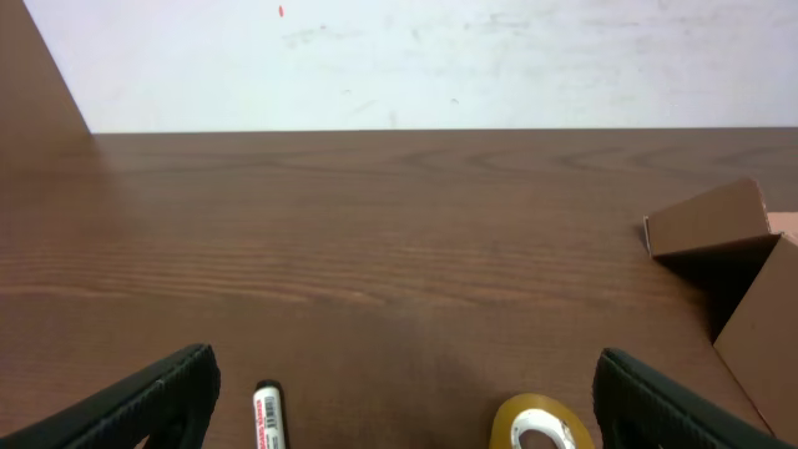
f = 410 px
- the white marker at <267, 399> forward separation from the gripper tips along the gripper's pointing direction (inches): 4
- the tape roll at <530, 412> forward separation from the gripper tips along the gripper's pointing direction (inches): 4
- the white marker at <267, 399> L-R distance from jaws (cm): 8 left
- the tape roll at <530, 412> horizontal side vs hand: right
